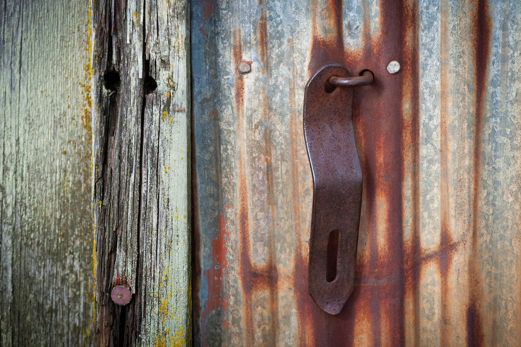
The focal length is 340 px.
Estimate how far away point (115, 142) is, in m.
0.249
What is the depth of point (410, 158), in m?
0.260
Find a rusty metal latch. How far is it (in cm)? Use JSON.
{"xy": [333, 185], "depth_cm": 24.5}
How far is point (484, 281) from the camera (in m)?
0.261
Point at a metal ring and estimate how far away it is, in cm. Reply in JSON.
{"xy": [352, 80], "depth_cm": 23.7}
